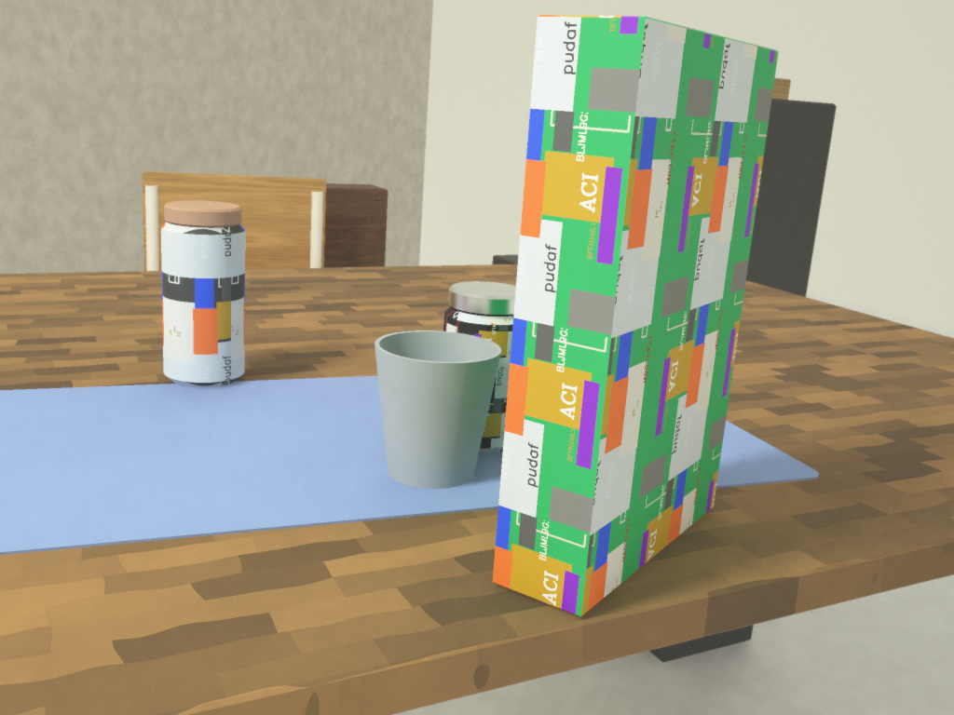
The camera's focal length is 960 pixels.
(1) If I'm looking through this camera, how far away is the surface at [598, 27]? Tell me briefly.
Solution: 0.429 meters from the camera.
(2) Report the depth value at the surface at [661, 533]. Tell me briefly.
Solution: Approximately 0.567 meters.
(3) Give me the depth of the box near [625, 295]. Answer in a sentence.
Solution: The camera is 0.457 meters from the box near [625, 295].
(4) From where this photo was taken, how far away is the jar near [203, 292]? Tell me briefly.
Solution: 0.790 meters, roughly.
(5) Which of the surface at [659, 113] or the cup near [434, 404] is the shorter distance from the camera? Tell me briefly.
Solution: Looks like the surface at [659, 113].
(6) Farther one, the surface at [500, 576] or the surface at [758, 208]? Answer in a sentence.
Solution: The more distant is the surface at [758, 208].
